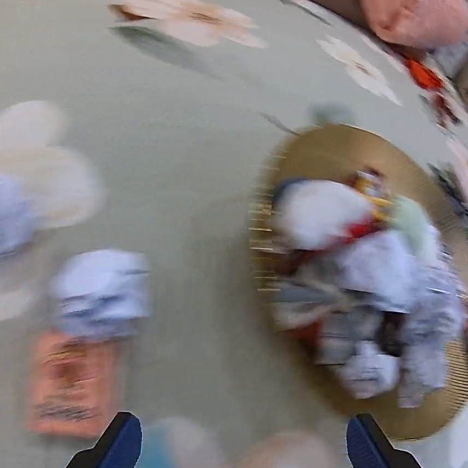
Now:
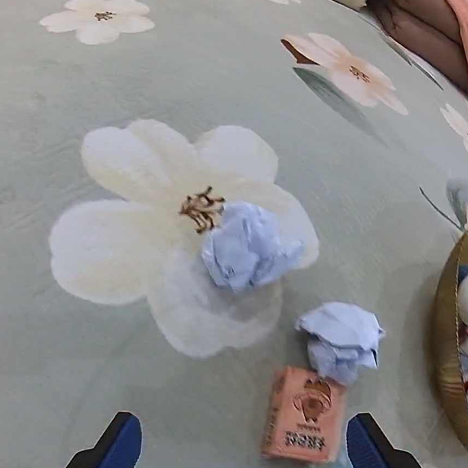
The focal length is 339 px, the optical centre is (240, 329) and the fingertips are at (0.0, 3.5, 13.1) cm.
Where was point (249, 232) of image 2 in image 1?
out of view
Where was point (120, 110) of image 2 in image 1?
out of view
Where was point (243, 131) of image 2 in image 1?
[34, 104]
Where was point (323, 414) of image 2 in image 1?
[86, 380]
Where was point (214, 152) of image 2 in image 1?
out of view
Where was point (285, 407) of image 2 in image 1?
[36, 377]
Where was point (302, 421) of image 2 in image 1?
[54, 391]
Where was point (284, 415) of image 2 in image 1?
[36, 386]
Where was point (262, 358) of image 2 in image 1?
[27, 328]
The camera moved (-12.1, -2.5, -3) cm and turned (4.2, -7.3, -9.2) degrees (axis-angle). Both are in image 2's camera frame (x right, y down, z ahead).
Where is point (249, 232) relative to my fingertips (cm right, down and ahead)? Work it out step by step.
Same point in image 1: out of view, so can't triangulate
Depth by eye ≈ 18.9 cm
Right of the camera = (x - centre x) · depth / focal length = (249 - 240) · 18.9 / 339 = 0.5 cm
Down from the camera = (y - centre y) · depth / focal length = (232 - 329) · 18.9 / 339 = -5.4 cm
Offset = (right, down, depth) - fingertips = (0.5, -5.4, 18.9) - (0.0, 3.5, 13.1) = (0.5, -8.9, 5.8) cm
If I closed now, would that point be between the fingertips? no
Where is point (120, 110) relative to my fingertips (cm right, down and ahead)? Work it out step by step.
Same point in image 1: out of view, so can't triangulate
Depth by eye ≈ 22.3 cm
Right of the camera ≈ -9.9 cm
Down from the camera ≈ -18.0 cm
Offset = (right, down, depth) - fingertips = (-9.9, -18.0, 22.3) - (0.0, 3.5, 13.1) = (-9.9, -21.5, 9.2) cm
If I closed now, would that point be between the fingertips? no
